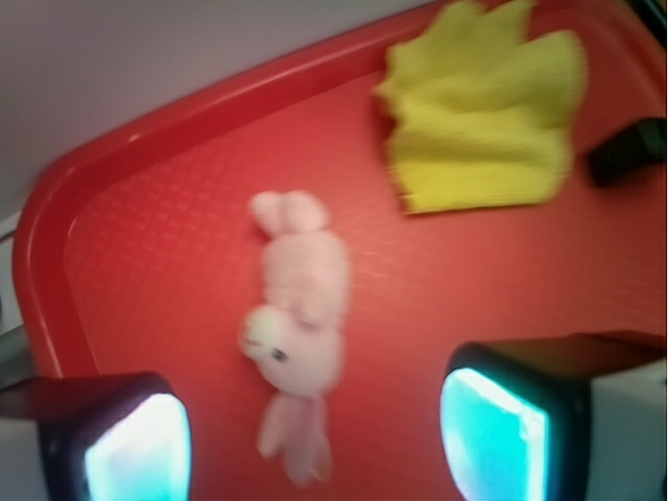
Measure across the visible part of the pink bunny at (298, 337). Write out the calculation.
Actual size ~ 3.8 cm
Endpoints: (242, 334), (342, 341)
Size in pixels = sqrt((342 - 242)**2 + (341 - 334)**2) = 100 px
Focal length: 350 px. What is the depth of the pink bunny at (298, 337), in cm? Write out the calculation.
Distance from the camera = focal length * actual size / size in pixels = 350 * 3.8 / 100 = 13.3 cm
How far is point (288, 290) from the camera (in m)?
0.130
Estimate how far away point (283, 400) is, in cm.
13.8
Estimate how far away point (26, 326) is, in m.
0.150
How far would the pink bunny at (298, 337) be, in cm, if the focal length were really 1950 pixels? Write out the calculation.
Distance from the camera = focal length * actual size / size in pixels = 1950 * 3.8 / 100 = 74.1 cm
